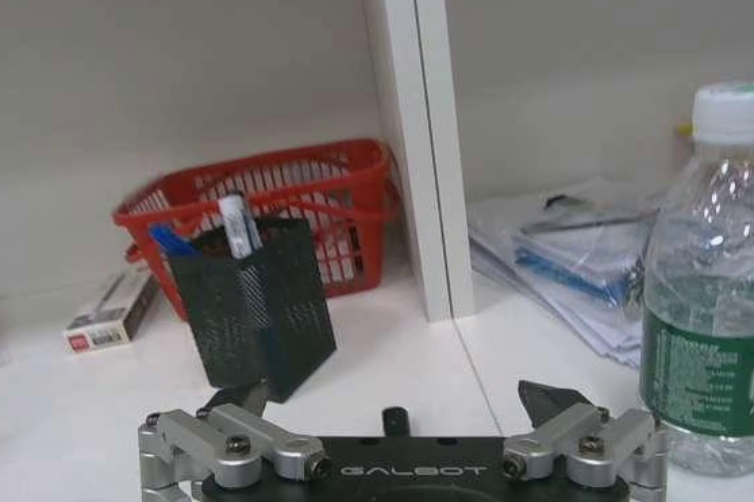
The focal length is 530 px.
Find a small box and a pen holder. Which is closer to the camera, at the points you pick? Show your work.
Small box: pixel (107, 323), depth: about 47.8 cm
Pen holder: pixel (257, 307), depth: about 33.3 cm
Comparison: 33.3 < 47.8
Answer: pen holder
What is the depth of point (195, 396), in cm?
38.8
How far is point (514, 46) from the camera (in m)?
0.570
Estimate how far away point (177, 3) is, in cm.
53.2
